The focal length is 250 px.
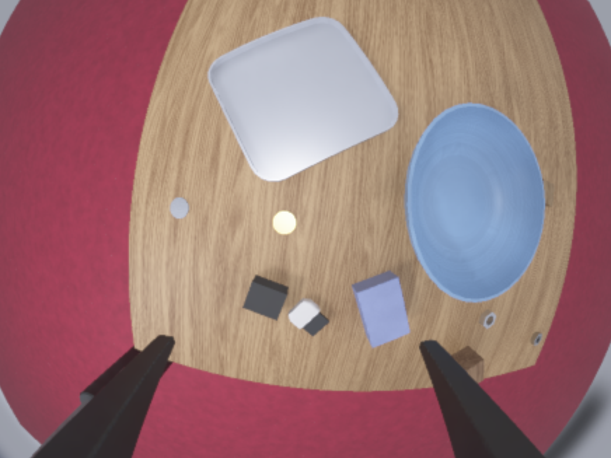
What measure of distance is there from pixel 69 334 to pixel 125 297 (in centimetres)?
73.8

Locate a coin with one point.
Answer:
[283, 221]

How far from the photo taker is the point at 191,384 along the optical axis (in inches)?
41.35

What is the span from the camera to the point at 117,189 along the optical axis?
946 millimetres

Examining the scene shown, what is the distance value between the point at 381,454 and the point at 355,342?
174.0 cm

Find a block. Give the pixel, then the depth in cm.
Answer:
[265,297], 20.5 cm

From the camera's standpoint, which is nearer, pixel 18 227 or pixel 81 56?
pixel 81 56

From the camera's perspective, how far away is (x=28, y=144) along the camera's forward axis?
34.73 inches

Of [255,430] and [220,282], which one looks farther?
[255,430]

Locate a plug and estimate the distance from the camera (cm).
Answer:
[307, 317], 21.9 cm

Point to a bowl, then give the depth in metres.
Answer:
(474, 202), 0.220 metres

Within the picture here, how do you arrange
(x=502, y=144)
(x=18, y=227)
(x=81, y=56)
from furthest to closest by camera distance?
(x=18, y=227), (x=81, y=56), (x=502, y=144)

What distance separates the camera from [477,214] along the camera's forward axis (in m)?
0.222

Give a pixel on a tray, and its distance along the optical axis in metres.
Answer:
[300,97], 0.208 metres

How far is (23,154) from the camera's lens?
88.5 cm

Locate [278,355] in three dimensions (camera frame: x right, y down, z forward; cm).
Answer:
(-2.7, 13.0, 23.4)

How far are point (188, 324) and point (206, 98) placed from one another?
230mm

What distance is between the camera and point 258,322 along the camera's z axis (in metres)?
0.230

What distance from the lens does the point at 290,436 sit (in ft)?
3.606

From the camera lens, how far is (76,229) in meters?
0.955

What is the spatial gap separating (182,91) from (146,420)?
192.8 cm

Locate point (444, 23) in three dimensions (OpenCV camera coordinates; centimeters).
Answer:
(17.9, -25.5, 20.3)
